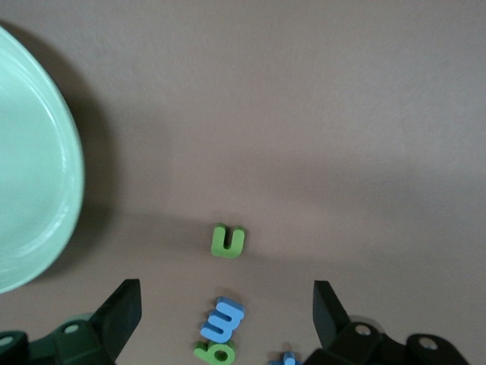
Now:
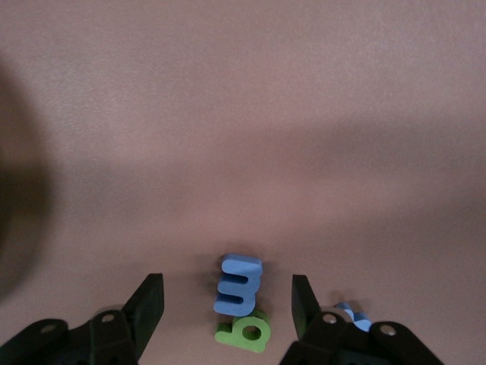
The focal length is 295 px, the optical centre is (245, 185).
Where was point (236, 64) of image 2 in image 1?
[273, 177]
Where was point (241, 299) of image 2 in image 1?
[222, 331]
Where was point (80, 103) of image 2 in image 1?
[155, 167]
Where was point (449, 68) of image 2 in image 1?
[408, 224]
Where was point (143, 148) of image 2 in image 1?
[189, 210]
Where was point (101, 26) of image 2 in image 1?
[190, 123]
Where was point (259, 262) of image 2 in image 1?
[242, 310]
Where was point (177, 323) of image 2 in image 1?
[168, 333]
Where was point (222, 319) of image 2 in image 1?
[202, 339]
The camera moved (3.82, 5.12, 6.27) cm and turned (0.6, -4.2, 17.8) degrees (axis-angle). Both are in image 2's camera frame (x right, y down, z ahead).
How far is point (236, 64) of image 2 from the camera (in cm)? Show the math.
Same point in image 1: (273, 177)
Lens distortion: small
Corrected for the turn = (273, 177) rotated by (-0.6, 4.2, -17.8) degrees = (291, 168)
Shift in y = 168 − 64 = 104 px
Pixels from centre = 168 − 185 = -17 px
Depth = (focal length × move down − pixels from centre × move ahead) / shift = (295 × 5.12 − (-17) × 6.27) / 104 = (1510.4 − (-106.59)) / 104 = 1616.99 / 104 = 15.5 cm
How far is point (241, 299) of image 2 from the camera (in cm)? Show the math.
Same point in image 1: (222, 331)
Lens distortion: small
Corrected for the turn = (222, 331) rotated by (-0.6, 4.2, -17.8) degrees = (290, 332)
Shift in x = 290 − 241 = 49 px
Pixels from centre = 290 − 245 = 45 px
Depth = (focal length × move right − pixels from centre × move ahead) / shift = (295 × 3.82 − 45 × 6.27) / 49 = (1126.9 − 282.15) / 49 = 844.75 / 49 = 17.2 cm
